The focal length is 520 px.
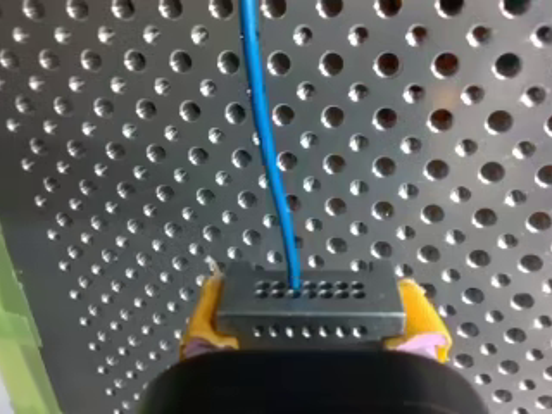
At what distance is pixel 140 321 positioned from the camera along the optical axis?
29.5 centimetres

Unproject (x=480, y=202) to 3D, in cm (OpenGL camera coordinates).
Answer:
(8.1, 0.2, -20.2)

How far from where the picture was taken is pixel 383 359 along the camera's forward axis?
8.5 cm

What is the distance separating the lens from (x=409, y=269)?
232 mm

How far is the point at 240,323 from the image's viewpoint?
12.0 cm

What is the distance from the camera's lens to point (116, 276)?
281mm

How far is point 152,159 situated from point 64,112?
4.3 cm

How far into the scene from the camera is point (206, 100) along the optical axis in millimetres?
213

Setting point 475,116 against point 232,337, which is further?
point 475,116

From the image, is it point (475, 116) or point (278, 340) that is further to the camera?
point (475, 116)

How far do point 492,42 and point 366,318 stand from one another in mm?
111

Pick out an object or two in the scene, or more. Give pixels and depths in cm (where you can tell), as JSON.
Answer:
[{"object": "blue cable", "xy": [269, 147]}, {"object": "grey connector", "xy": [309, 306], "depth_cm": 11.9}]

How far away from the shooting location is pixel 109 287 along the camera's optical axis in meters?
0.29

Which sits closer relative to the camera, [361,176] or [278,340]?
[278,340]

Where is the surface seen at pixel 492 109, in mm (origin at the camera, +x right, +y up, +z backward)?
(77, 35, -183)

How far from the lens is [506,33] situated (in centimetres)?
17.0

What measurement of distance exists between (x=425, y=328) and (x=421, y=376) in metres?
0.04

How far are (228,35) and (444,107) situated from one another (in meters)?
0.08
